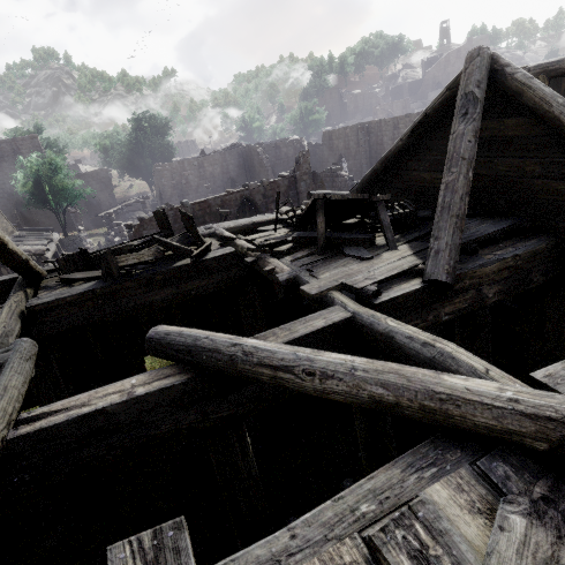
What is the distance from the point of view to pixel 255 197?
23.8 meters

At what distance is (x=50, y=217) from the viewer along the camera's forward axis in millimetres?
39297

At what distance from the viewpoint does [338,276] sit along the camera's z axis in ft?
20.0

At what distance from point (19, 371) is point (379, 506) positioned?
473 centimetres

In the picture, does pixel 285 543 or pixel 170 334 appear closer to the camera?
pixel 285 543

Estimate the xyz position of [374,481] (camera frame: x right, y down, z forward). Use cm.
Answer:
(67, 148, 276)

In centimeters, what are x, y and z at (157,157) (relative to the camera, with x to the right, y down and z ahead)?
(-1804, -1795, 5228)

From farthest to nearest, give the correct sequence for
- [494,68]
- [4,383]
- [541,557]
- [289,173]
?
1. [289,173]
2. [494,68]
3. [4,383]
4. [541,557]

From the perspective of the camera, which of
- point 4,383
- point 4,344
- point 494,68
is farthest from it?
point 494,68

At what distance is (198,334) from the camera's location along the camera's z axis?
4.36 metres

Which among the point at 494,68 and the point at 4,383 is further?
the point at 494,68

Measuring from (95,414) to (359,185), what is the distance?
9.51 m

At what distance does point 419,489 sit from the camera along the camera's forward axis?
2655 mm

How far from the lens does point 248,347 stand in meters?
3.98

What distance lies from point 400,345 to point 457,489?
6.21ft

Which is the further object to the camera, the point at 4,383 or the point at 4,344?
the point at 4,344

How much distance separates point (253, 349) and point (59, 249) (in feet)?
97.3

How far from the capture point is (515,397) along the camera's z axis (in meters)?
2.82

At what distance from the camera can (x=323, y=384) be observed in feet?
11.3

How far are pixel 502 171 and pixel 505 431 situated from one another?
6314 millimetres

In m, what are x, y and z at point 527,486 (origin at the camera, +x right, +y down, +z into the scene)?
(1.68, 1.41, 2.62)

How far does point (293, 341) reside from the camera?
475cm

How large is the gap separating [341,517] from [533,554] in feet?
3.66
